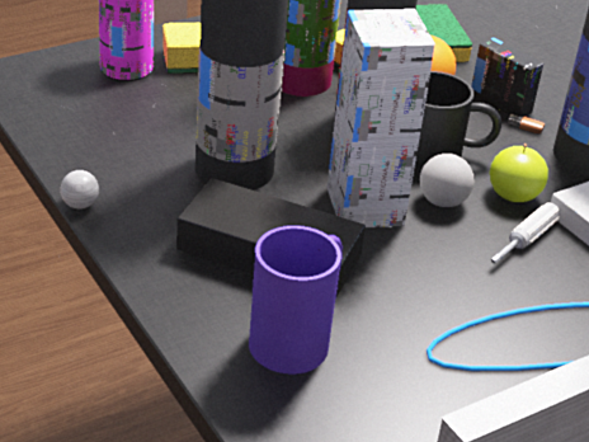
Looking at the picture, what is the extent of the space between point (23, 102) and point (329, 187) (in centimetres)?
39.0

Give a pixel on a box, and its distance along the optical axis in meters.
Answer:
[378,116], 1.132 meters

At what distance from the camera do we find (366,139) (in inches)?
45.11

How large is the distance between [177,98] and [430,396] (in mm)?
539

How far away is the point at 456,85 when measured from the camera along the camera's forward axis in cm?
132.3

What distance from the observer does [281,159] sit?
1305 mm

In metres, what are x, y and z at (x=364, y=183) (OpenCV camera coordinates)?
(0.071, -0.038, 1.180)

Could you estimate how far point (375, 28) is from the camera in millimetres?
1110

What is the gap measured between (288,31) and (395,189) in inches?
11.26

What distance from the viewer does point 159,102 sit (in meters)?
1.38

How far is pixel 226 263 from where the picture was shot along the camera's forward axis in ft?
3.76

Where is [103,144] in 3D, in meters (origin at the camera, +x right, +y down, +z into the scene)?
(-0.217, -0.087, 1.301)

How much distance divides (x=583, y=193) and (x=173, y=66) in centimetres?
51.8

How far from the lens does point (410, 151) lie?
3.823ft

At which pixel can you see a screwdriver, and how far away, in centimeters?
(531, 229), 120.4 centimeters

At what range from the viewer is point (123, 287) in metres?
1.11
